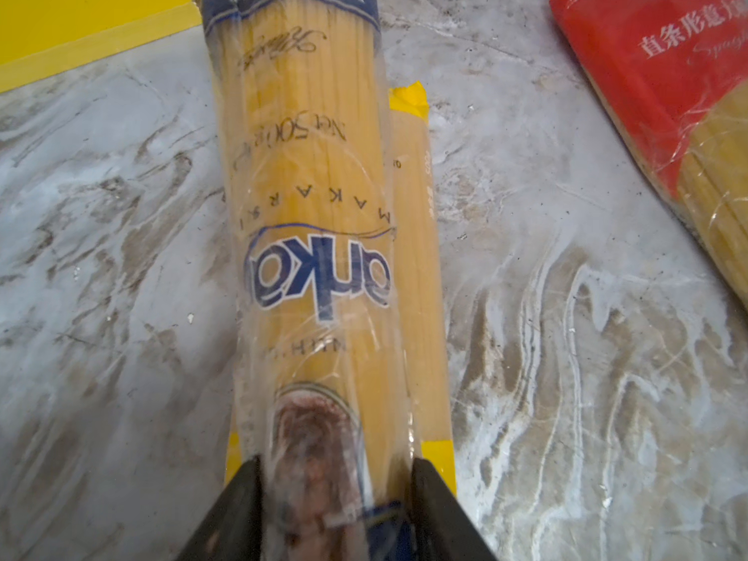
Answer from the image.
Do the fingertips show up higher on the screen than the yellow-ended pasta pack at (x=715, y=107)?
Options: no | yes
no

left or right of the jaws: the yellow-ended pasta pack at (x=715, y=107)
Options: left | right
right

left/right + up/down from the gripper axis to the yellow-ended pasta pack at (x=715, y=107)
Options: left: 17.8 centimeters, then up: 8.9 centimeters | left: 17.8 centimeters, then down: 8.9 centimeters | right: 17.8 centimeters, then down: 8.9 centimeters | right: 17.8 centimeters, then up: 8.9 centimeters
right: 17.8 centimeters, then up: 8.9 centimeters

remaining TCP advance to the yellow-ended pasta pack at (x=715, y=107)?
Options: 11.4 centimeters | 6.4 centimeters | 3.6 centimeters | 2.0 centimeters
11.4 centimeters

